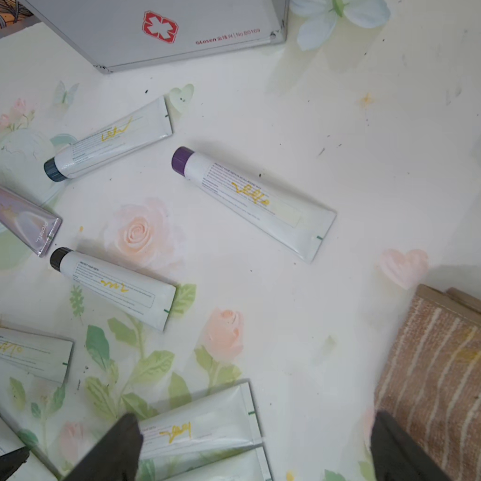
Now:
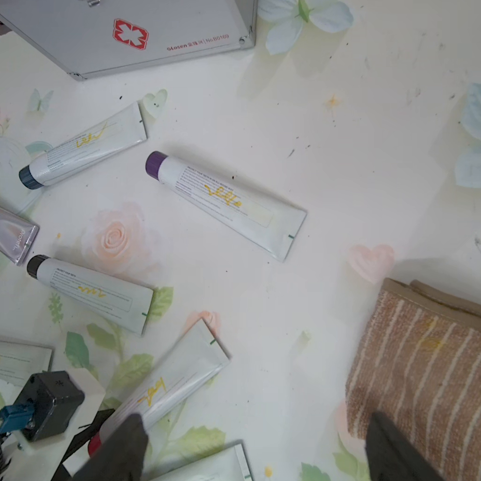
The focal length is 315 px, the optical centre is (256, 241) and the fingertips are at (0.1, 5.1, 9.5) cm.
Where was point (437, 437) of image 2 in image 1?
[471, 452]
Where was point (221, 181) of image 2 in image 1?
[249, 179]
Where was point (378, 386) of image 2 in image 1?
[409, 395]
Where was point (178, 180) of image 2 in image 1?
[205, 176]
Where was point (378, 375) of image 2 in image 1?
[410, 384]
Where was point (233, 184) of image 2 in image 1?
[260, 182]
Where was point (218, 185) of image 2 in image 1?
[245, 183]
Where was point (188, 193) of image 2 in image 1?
[215, 190]
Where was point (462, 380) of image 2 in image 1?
out of view
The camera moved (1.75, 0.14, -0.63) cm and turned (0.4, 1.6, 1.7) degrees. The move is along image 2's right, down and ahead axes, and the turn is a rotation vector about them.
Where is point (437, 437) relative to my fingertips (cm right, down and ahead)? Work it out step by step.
Match in image 1: (471, 452)
Lens distortion: small
Corrected for the turn = (471, 452) rotated by (-0.4, -1.6, -1.7) degrees = (465, 445)
Disparity in x = 465 - 437 = 28 px
Pixels from centre = 465 - 256 = 209 px
Depth = (focal length * move right - pixels from centre * move ahead) / disparity = (315 * 1.75 - 209 * (-0.63)) / 28 = (551.25 - (-131.67)) / 28 = 682.92 / 28 = 24.4 cm
Right of the camera ~ 14.1 cm
Down from the camera ~ 14.2 cm
Offset = (right, down, depth) - fingertips = (14.1, 14.2, 24.4) - (0.1, 5.1, 9.5) = (14.0, 9.1, 14.9) cm
Between the fingers? no
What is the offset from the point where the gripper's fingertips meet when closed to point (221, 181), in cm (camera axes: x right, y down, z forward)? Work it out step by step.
Match in image 1: (249, 179)
Lens distortion: small
Corrected for the turn = (249, 179) rotated by (-0.4, -1.6, -1.7) degrees = (238, 182)
Disparity in x = 238 - 221 = 17 px
Pixels from centre = 238 - 256 = -18 px
Depth = (focal length * move right - pixels from centre * move ahead) / disparity = (315 * 1.75 - (-18) * (-0.63)) / 17 = (551.25 - 11.34) / 17 = 539.91 / 17 = 31.8 cm
Right of the camera ~ -3.5 cm
Down from the camera ~ -5.6 cm
Offset = (right, down, depth) - fingertips = (-3.5, -5.6, 31.8) - (0.1, 5.1, 9.5) = (-3.6, -10.7, 22.3) cm
Between the fingers? no
